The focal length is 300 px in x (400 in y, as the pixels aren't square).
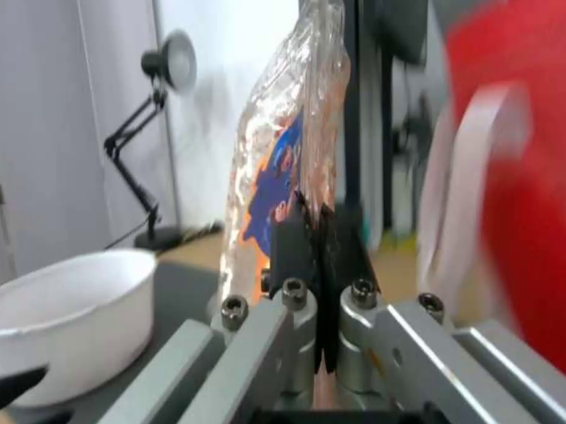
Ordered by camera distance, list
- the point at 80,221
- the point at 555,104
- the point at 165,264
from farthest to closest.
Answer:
1. the point at 80,221
2. the point at 165,264
3. the point at 555,104

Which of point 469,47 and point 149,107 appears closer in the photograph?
point 469,47

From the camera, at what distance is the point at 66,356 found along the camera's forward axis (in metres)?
0.361

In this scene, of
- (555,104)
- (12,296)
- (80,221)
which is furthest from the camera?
(80,221)

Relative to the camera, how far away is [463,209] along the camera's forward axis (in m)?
0.177

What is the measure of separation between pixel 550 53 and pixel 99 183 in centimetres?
145.4

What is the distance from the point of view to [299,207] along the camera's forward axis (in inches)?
5.29

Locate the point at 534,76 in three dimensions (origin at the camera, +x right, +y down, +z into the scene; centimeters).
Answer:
(11.4, -4.6, 13.5)

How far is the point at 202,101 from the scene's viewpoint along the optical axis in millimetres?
1007

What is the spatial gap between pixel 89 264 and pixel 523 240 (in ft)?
1.991

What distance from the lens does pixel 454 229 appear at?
18.3 centimetres

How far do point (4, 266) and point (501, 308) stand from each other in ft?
4.284

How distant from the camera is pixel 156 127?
1082 millimetres

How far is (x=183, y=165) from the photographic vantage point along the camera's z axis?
3.631 ft

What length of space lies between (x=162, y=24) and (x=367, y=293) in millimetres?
1169

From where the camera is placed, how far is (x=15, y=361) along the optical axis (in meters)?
0.352

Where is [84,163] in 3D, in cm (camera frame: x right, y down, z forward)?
(-80.1, -14.7, 121.1)

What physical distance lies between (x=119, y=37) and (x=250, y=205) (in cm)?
120.4

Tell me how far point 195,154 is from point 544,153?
1030 millimetres

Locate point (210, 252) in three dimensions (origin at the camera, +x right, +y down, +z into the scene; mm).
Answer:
(-205, 87, 847)

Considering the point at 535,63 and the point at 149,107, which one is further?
the point at 149,107

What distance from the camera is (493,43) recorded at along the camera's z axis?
152 mm
